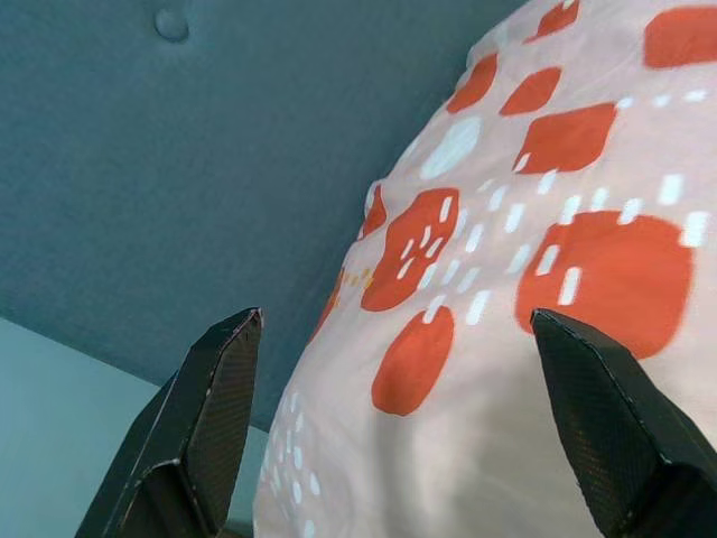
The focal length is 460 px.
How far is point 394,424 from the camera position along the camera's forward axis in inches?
8.06

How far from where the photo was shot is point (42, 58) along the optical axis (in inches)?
12.43

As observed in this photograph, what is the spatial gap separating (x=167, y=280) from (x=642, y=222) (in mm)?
331

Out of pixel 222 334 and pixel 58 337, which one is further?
pixel 58 337

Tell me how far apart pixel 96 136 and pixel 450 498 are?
33.9cm

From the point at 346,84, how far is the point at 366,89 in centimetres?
2.6

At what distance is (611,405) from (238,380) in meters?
0.070

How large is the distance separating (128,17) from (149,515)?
393mm

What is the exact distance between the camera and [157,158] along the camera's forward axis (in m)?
0.361

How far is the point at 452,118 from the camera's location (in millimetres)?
385

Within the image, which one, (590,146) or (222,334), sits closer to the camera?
(222,334)

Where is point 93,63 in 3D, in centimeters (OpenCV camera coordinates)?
(-19.8, -14.9, 33.4)

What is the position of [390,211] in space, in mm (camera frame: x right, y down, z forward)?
(26, -43, 371)

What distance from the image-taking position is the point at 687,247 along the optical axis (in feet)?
0.461

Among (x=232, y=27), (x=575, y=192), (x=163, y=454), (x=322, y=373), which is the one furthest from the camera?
(x=232, y=27)

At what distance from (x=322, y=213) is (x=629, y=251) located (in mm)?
327

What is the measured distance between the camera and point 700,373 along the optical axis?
0.399 ft

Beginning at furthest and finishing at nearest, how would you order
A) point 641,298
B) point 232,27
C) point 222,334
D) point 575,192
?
point 232,27, point 575,192, point 641,298, point 222,334

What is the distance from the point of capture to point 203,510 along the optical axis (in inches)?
2.87

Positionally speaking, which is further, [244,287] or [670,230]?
[244,287]

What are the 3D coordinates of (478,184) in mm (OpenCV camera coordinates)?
(72, -47, 271)

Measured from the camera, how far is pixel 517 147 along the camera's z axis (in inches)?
10.25

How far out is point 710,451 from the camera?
2.63 inches
